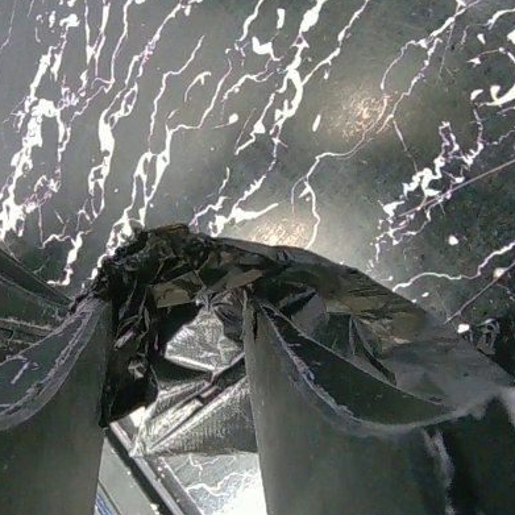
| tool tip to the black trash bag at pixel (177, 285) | 0.7 centimetres |
